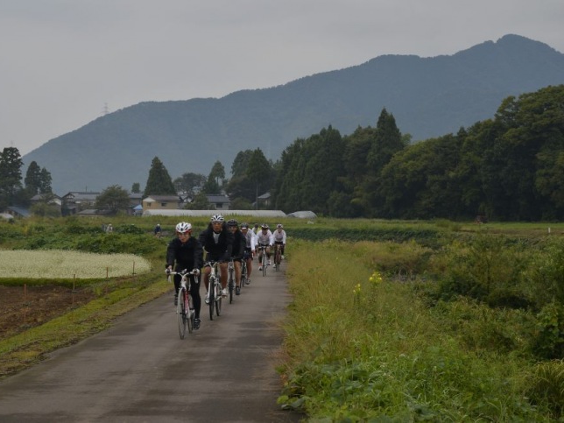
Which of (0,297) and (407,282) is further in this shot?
(407,282)

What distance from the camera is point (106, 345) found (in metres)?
13.9

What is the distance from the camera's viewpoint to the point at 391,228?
68.0 meters

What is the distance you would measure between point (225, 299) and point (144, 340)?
7208 millimetres

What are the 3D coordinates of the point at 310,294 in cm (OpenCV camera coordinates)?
(62, 180, 1813)

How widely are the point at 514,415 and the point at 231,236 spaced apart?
9.96 m

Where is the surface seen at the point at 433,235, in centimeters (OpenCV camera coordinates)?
(1144, 178, 6305)

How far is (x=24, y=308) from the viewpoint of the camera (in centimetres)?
2341

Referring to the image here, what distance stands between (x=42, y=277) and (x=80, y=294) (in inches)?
248

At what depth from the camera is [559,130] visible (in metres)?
70.4

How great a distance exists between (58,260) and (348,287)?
76.4 feet

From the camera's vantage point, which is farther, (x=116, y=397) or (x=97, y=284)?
(x=97, y=284)

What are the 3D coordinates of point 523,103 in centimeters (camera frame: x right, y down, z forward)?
(2145, -958, 7430)

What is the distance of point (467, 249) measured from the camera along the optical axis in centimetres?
3301

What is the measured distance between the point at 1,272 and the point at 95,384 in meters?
25.4

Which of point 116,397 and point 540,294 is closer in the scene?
point 116,397

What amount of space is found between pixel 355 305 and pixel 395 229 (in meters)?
51.6

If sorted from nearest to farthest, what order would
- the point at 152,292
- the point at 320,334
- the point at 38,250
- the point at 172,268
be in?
the point at 320,334 < the point at 172,268 < the point at 152,292 < the point at 38,250

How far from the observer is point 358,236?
6928 centimetres

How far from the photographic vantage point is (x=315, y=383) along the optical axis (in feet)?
30.6

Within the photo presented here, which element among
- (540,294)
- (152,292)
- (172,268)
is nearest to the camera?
(172,268)

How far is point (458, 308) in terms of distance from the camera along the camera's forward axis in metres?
23.5

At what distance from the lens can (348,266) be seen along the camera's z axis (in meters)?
30.2
